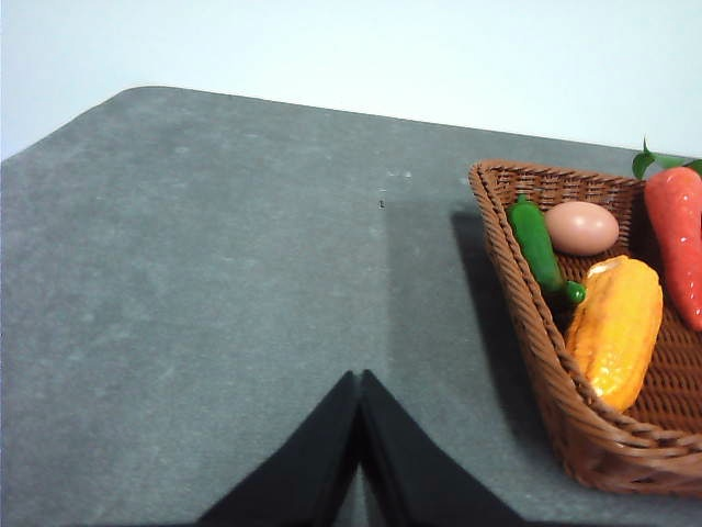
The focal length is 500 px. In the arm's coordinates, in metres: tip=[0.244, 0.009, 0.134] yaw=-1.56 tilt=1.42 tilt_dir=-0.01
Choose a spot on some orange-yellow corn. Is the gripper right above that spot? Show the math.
Orange-yellow corn: pixel (616, 331)
Where the gripper would land: below the image
Gap right in the image ≈ 0.144 m
Gap up in the image ≈ 0.122 m
Image right, in the arm's axes = (cos(yaw), sin(yaw)) = (cos(-1.56), sin(-1.56)) = (0.011, -1.000)
Image up, in the arm's axes = (-sin(yaw), cos(yaw)) = (1.000, 0.011)
Move = gap right * image right + gap up * image up = 0.144 * (0.011, -1.000) + 0.122 * (1.000, 0.011) = (0.124, -0.143) m
New position = tip + move = (0.244, 0.009) + (0.124, -0.143) = (0.368, -0.134) m
Distance to move = sqrt(0.124^2 + (-0.143)^2) = 0.189 m
Lined up (within 0.02 m)? 0.189 >= 0.02, so no
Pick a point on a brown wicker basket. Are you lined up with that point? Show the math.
Brown wicker basket: pixel (527, 318)
Where the gripper would land: below the image
Gap right in the image ≈ 0.092 m
Gap up in the image ≈ 0.118 m
Image right, in the arm's axes = (cos(yaw), sin(yaw)) = (cos(-1.56), sin(-1.56)) = (0.011, -1.000)
Image up, in the arm's axes = (-sin(yaw), cos(yaw)) = (1.000, 0.011)
Move = gap right * image right + gap up * image up = 0.092 * (0.011, -1.000) + 0.118 * (1.000, 0.011) = (0.119, -0.091) m
New position = tip + move = (0.244, 0.009) + (0.119, -0.091) = (0.363, -0.082) m
Distance to move = sqrt(0.119^2 + (-0.091)^2) = 0.150 m
Lined up (within 0.02 m)? 0.150 >= 0.02, so no
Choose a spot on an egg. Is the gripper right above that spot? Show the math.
Egg: pixel (581, 227)
Where the gripper would land: below the image
Gap right in the image ≈ 0.190 m
Gap up in the image ≈ 0.278 m
Image right, in the arm's axes = (cos(yaw), sin(yaw)) = (cos(-1.56), sin(-1.56)) = (0.011, -1.000)
Image up, in the arm's axes = (-sin(yaw), cos(yaw)) = (1.000, 0.011)
Move = gap right * image right + gap up * image up = 0.190 * (0.011, -1.000) + 0.278 * (1.000, 0.011) = (0.280, -0.187) m
New position = tip + move = (0.244, 0.009) + (0.280, -0.187) = (0.524, -0.178) m
Distance to move = sqrt(0.280^2 + (-0.187)^2) = 0.337 m
Lined up (within 0.02 m)? 0.337 >= 0.02, so no
